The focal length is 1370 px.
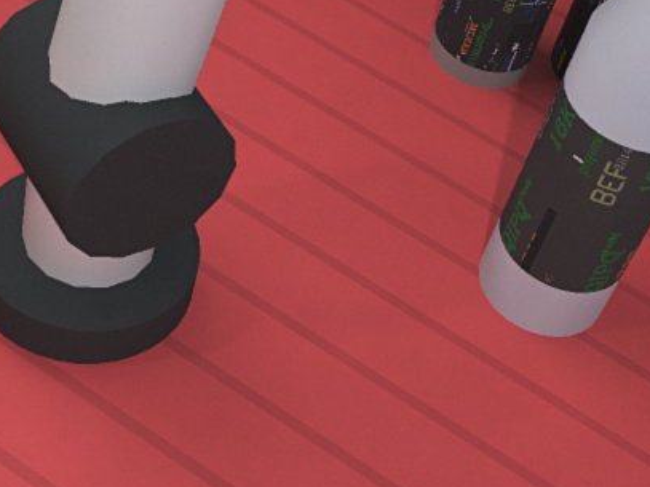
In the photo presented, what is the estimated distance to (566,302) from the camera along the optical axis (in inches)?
29.63

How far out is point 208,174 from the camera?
63.8 centimetres

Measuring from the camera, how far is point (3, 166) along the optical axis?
772 millimetres

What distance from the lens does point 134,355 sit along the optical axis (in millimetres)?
702

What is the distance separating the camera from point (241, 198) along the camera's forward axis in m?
0.80

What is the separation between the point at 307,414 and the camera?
70.6 centimetres

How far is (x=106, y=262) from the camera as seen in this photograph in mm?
673

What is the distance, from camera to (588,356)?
77.2cm

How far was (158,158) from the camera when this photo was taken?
0.61 m
